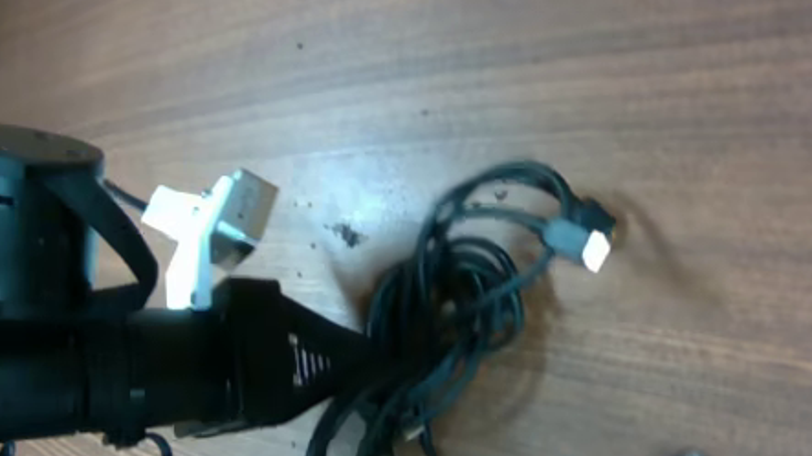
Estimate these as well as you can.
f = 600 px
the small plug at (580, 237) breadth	3 cm
